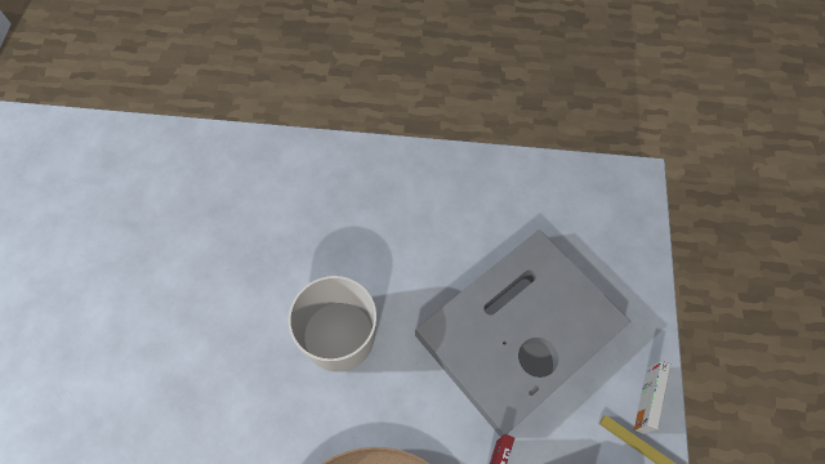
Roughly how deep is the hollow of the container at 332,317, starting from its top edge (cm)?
Roughly 7.9 cm.
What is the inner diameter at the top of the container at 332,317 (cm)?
Roughly 9.6 cm.
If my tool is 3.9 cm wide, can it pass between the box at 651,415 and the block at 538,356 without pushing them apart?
Yes.
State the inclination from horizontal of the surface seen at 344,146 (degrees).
Roughly 0 deg.
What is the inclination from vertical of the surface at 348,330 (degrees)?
Roughly 90 deg.
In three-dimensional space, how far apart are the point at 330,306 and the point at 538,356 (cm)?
Roughly 27.1 cm.
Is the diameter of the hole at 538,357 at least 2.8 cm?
Yes.
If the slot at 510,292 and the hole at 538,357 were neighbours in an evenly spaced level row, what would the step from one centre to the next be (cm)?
Roughly 8.7 cm.
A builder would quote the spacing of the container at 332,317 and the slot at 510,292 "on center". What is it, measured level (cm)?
Roughly 22.2 cm.
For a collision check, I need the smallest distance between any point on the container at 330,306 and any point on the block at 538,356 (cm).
Roughly 4.8 cm.
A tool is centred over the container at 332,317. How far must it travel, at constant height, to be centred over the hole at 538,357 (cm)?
Roughly 24.7 cm.
